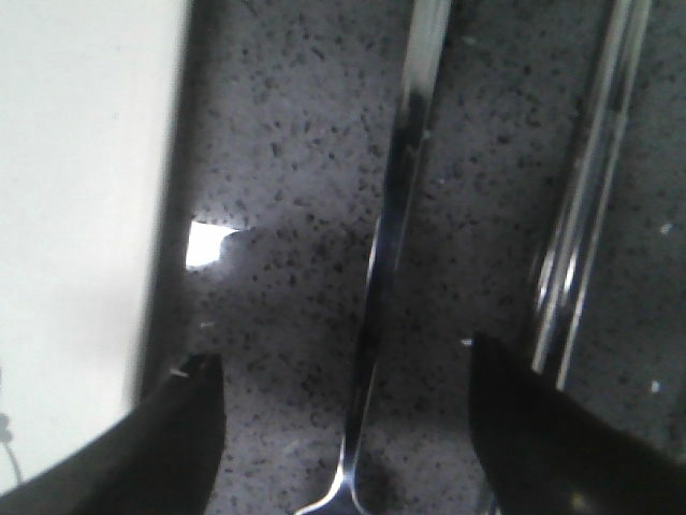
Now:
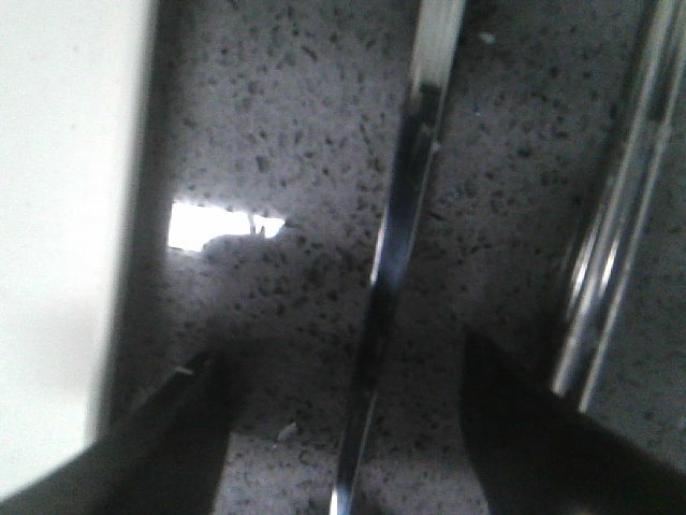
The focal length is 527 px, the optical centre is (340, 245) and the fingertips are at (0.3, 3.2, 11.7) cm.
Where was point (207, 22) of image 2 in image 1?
[231, 26]
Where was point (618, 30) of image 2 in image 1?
[582, 34]
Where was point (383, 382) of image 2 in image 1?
[385, 349]
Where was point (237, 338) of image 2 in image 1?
[254, 306]
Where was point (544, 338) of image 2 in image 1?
[525, 305]
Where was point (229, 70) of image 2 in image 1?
[249, 68]
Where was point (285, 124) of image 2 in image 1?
[296, 114]
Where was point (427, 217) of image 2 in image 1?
[420, 197]
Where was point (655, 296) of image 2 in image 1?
[622, 268]
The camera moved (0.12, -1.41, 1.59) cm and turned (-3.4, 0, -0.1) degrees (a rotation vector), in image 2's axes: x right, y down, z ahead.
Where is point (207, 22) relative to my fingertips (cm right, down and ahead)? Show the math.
In image 1: (231, 26)
Lens distortion: small
Corrected for the turn = (231, 26) rotated by (3.4, 0, 0.1) degrees = (228, -12)
Disparity in y = -12 − 22 = -34 px
Pixels from centre = -12 − 245 = -257 px
Depth = (focal length × move down − pixels from centre × move ahead) ÷ disparity = (527 × (-1.41) − (-257) × 1.59) ÷ (-34) = (-743.07 − (-408.63)) ÷ (-34) = -334.44 ÷ (-34) = 9.8 cm
Right of the camera = (x − centre x) × depth ÷ focal length = (207 − 340) × 9.8 ÷ 527 = -2.5 cm
Down from the camera = (y − centre y) × depth ÷ focal length = (22 − 245) × 9.8 ÷ 527 = -4.1 cm
Offset = (right, down, depth) − fingertips = (-2.5, -4.1, 9.8) − (0.3, 3.2, 11.7) = (-2.8, -7.3, -1.9) cm
If I closed now, would that point be between the fingertips? no
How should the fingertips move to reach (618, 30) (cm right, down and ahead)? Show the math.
In image 1: (582, 34)
Lens distortion: small
Corrected for the turn = (582, 34) rotated by (3.4, 0, 0.1) degrees = (589, -3)
Disparity in y = -3 − 30 = -33 px
Pixels from centre = -3 − 245 = -248 px
Depth = (focal length × move down − pixels from centre × move ahead) ÷ disparity = (527 × (-1.41) − (-248) × 1.59) ÷ (-33) = (-743.07 − (-394.32)) ÷ (-33) = -348.75 ÷ (-33) = 10.6 cm
Right of the camera = (x − centre x) × depth ÷ focal length = (618 − 340) × 10.6 ÷ 527 = 5.6 cm
Down from the camera = (y − centre y) × depth ÷ focal length = (30 − 245) × 10.6 ÷ 527 = -4.3 cm
Offset = (right, down, depth) − fingertips = (5.6, -4.3, 10.6) − (0.3, 3.2, 11.7) = (5.3, -7.5, -1.1) cm
If I closed now, would that point be between the fingertips? no
